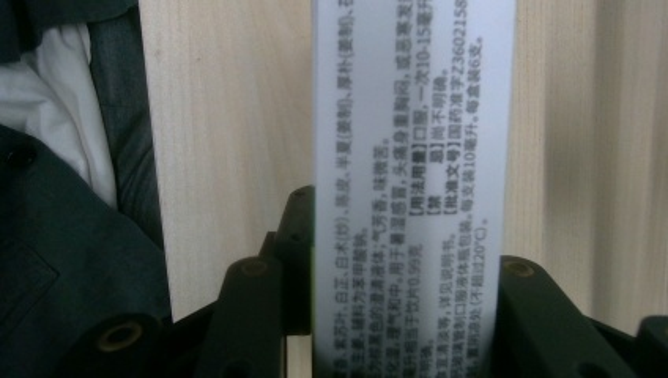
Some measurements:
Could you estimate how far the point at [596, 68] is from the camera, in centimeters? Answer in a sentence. In camera coordinates, the point at [596, 68] has a depth of 14.1 cm.
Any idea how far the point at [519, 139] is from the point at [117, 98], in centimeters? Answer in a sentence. distance from the point at [519, 139] to the point at [117, 98] is roughly 23.9 cm
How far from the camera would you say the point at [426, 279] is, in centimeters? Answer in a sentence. From the viewpoint of this photo, the point at [426, 279] is 6.2 cm away.
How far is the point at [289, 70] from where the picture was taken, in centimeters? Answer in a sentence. The distance from the camera to the point at [289, 70] is 13.7 cm.
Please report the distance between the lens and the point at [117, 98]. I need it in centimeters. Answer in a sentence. Seen from the camera, the point at [117, 98] lies at a depth of 22.5 cm.
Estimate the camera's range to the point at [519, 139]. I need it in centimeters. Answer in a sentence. Seen from the camera, the point at [519, 139] lies at a depth of 14.3 cm.
